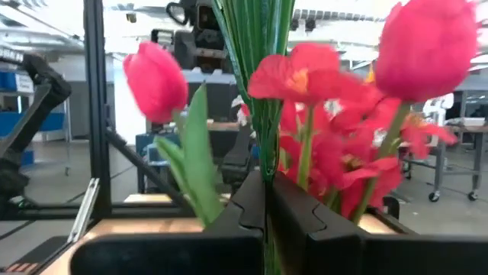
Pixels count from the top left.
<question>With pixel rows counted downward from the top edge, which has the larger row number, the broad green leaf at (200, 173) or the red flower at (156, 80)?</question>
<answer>the broad green leaf</answer>
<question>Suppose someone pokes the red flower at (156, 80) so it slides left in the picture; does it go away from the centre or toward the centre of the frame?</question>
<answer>away from the centre</answer>
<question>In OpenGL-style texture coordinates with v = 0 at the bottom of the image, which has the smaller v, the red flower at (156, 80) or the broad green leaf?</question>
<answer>the broad green leaf</answer>
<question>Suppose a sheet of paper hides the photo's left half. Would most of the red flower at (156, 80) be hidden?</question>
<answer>yes</answer>
